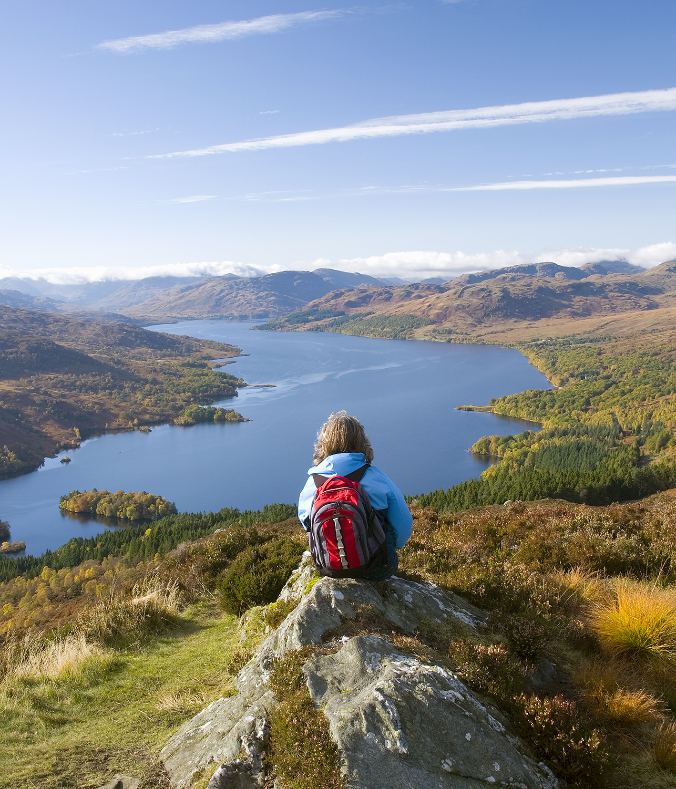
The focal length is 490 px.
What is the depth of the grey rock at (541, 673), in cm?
405.9
